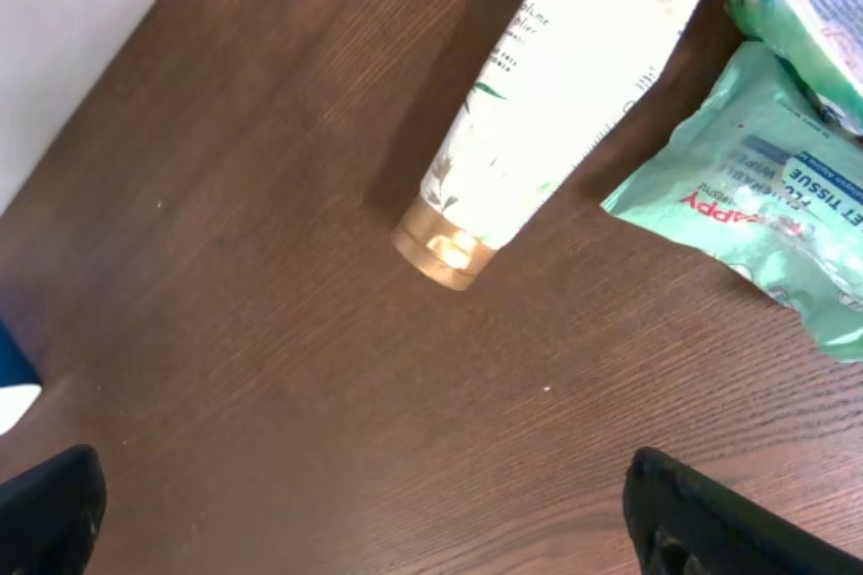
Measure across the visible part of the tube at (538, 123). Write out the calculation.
True size ≈ 5.8 cm
Endpoints: (475, 83), (587, 154)
Apparent size = sqrt((587 - 475)^2 + (154 - 83)^2) = 133 px
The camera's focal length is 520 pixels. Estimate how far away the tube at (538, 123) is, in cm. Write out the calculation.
Depth = focal length * true size / apparent size = 520 * 5.8 / 133 = 22.7 cm
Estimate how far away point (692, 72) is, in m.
0.23
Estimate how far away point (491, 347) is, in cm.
28.4
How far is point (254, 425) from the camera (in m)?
0.35
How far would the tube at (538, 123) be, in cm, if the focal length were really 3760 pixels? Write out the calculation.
Depth = focal length * true size / apparent size = 3760 * 5.8 / 133 = 164.0 cm
